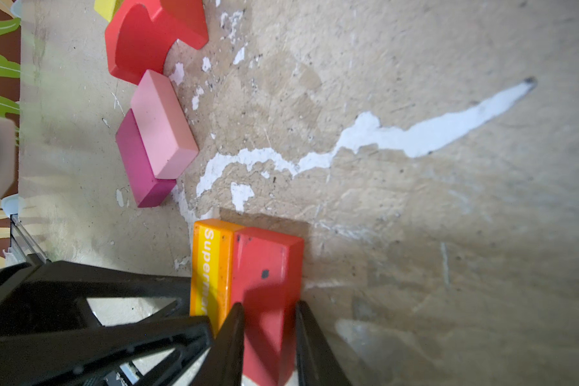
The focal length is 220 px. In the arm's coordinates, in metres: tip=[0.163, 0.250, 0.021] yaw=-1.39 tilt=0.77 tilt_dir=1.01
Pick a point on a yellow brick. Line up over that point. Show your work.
Yellow brick: at (213, 231)
Where the gripper would land: (265, 316)
Error right in the image ≈ -0.029 m
Error up in the image ≈ 0.033 m
Image right, in the arm's axes = (cos(yaw), sin(yaw)) = (cos(-1.39), sin(-1.39)) = (0.180, -0.984)
Image up, in the arm's axes = (-sin(yaw), cos(yaw)) = (0.984, 0.180)
Move = error right * image right + error up * image up = -0.029 * (0.180, -0.984) + 0.033 * (0.984, 0.180) = (0.027, 0.034) m
New position = tip + move = (0.163, 0.250) + (0.027, 0.034) = (0.190, 0.284) m
Distance to move = sqrt(0.027^2 + 0.034^2) = 0.043 m
Lined up before moving (within 0.02 m)? 0.043 >= 0.02, so no
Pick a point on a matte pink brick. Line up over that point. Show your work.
Matte pink brick: at (170, 145)
Where the gripper would land: (265, 316)
Error right in the image ≈ -0.063 m
Error up in the image ≈ 0.076 m
Image right, in the arm's axes = (cos(yaw), sin(yaw)) = (cos(-1.39), sin(-1.39)) = (0.180, -0.984)
Image up, in the arm's axes = (-sin(yaw), cos(yaw)) = (0.984, 0.180)
Move = error right * image right + error up * image up = -0.063 * (0.180, -0.984) + 0.076 * (0.984, 0.180) = (0.063, 0.076) m
New position = tip + move = (0.163, 0.250) + (0.063, 0.076) = (0.226, 0.326) m
Distance to move = sqrt(0.063^2 + 0.076^2) = 0.099 m
Lined up before moving (within 0.02 m)? 0.099 >= 0.02, so no
